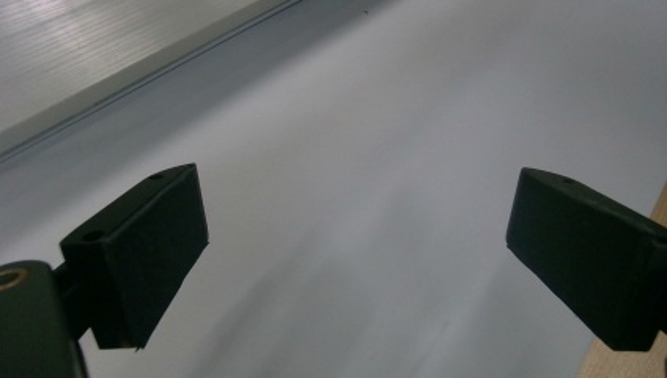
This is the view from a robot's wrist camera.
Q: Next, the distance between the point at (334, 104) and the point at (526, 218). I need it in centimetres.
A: 12.6 cm
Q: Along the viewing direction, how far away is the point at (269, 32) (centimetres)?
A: 22.0 cm
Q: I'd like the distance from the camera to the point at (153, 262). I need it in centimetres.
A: 7.4 cm
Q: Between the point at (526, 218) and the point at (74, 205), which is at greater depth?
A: The point at (74, 205)
